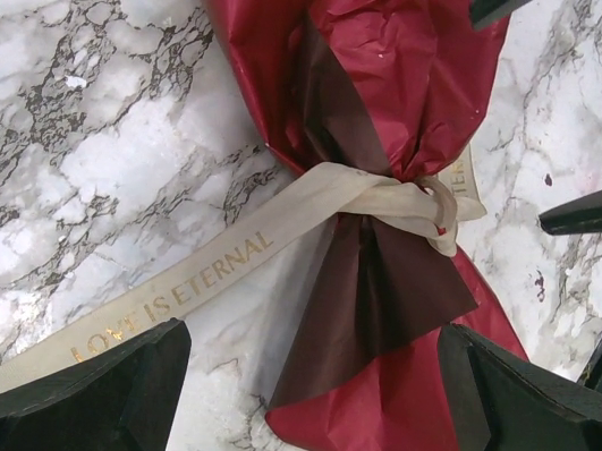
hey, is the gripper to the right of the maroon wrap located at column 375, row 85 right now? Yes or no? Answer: no
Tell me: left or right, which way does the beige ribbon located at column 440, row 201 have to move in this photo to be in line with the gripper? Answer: left
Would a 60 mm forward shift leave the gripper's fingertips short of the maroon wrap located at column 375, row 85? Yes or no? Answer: yes
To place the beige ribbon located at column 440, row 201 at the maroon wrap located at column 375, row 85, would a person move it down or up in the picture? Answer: up
